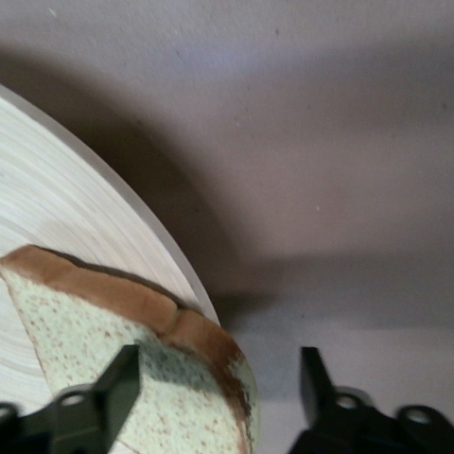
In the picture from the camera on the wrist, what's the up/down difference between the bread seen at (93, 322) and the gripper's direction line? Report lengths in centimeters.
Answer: up by 1.7 cm
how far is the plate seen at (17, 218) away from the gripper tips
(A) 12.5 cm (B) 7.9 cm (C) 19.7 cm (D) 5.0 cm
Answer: A
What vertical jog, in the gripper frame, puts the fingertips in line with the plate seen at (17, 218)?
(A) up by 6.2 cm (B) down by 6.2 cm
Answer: A
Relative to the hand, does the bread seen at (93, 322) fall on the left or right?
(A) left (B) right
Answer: A
